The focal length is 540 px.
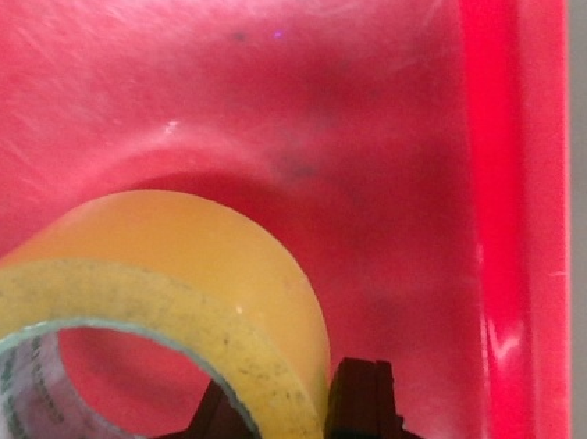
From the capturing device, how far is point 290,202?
0.20 metres

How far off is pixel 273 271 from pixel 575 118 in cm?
12.8

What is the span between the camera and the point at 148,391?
0.23 metres

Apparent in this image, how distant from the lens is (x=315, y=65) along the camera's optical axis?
183 mm

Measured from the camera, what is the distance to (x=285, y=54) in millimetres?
182

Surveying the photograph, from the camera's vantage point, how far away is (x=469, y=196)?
0.20 meters

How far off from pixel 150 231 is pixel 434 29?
115 mm

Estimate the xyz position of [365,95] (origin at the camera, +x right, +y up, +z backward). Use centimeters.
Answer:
(2.5, 4.3, -18.6)

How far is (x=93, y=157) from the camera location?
0.20 metres

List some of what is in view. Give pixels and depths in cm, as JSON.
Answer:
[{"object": "tape", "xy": [164, 286], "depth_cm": 12.0}, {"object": "tray floor", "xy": [373, 92], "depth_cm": 18.6}]

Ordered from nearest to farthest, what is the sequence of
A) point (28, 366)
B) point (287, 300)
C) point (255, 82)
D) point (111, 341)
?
point (287, 300)
point (28, 366)
point (255, 82)
point (111, 341)

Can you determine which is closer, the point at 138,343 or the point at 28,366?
the point at 28,366

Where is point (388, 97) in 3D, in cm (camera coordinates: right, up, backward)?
(3.4, 4.3, -18.7)

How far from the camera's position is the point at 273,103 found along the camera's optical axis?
0.616 ft

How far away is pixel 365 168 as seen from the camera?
196 millimetres

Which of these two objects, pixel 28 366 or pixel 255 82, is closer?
pixel 28 366

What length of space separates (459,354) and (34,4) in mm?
205

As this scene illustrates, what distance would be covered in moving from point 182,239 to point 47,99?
0.09 meters
